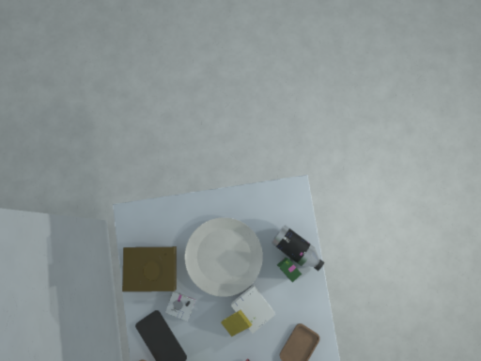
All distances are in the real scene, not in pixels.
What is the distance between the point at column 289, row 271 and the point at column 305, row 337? 20.7 cm
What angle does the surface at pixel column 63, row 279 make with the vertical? 0°
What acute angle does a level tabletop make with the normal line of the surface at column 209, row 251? 90°
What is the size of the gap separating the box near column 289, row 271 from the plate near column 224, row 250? 4.1 cm
